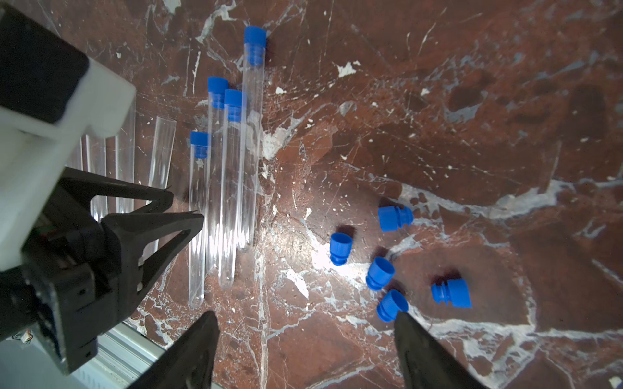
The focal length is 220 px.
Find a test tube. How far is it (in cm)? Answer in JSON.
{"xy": [254, 33], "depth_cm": 15.1}
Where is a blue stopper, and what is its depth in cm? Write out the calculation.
Location: (340, 245)
Edges: (338, 265), (342, 233)
Apparent span = sqrt((342 - 338)^2 + (265 - 233)^2) = 32 px
Physical span ≈ 2.3 cm
Distance = focal length * physical span / apparent span = 220 * 2.3 / 32 = 15.8 cm
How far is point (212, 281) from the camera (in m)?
0.219
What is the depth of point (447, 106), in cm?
13.4
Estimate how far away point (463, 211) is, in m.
0.141
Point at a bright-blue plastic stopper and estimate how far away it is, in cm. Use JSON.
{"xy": [451, 292], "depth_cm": 13.9}
